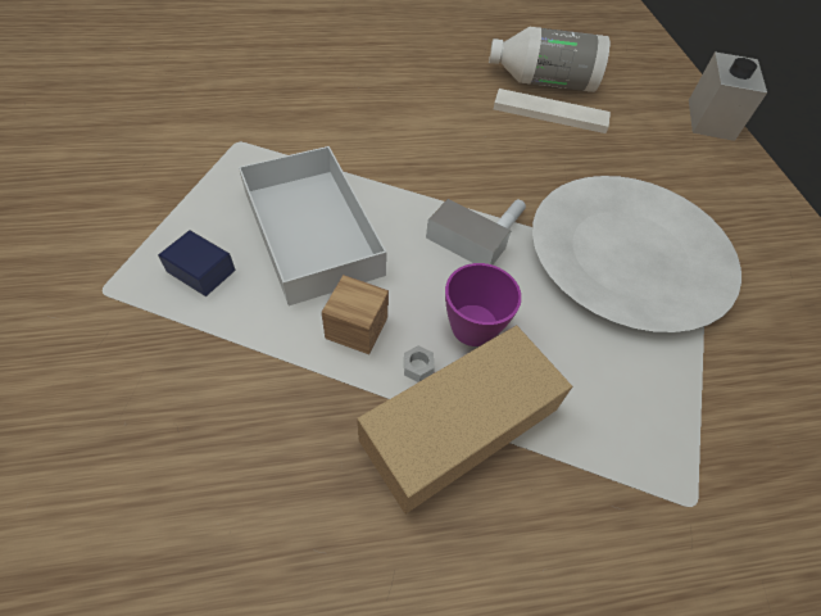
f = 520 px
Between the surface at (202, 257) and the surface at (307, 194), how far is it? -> Roughly 0.145 m.
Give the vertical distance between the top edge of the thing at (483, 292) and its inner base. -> Roughly 0.047 m.
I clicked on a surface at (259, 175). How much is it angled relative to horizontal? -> Roughly 90 deg.
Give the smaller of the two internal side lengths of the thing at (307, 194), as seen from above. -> Roughly 0.096 m.
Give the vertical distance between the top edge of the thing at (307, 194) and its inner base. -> Roughly 0.034 m.
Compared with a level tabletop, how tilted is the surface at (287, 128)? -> Roughly 0 deg.
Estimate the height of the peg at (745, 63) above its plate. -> Roughly 0.012 m.
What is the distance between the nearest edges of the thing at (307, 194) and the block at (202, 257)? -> Roughly 0.035 m.
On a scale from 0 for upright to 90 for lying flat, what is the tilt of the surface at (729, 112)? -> Roughly 0 deg.
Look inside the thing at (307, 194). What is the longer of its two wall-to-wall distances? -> Roughly 0.161 m.
